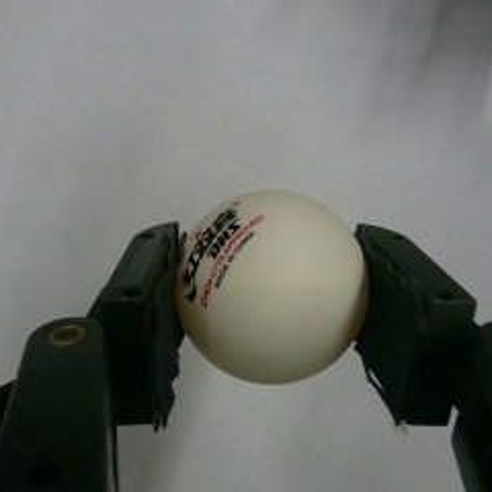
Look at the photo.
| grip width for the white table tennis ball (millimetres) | 33 |
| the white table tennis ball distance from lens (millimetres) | 71 |
